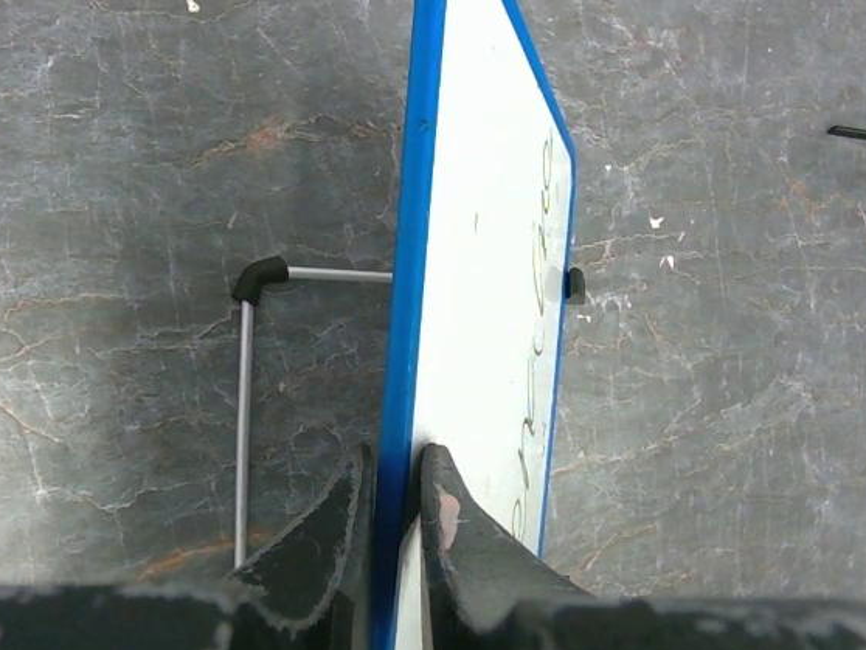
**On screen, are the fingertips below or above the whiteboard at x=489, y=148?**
below

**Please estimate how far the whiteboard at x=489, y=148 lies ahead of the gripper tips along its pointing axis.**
roughly 79 mm

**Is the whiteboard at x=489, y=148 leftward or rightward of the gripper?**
right

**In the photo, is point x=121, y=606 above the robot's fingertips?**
no

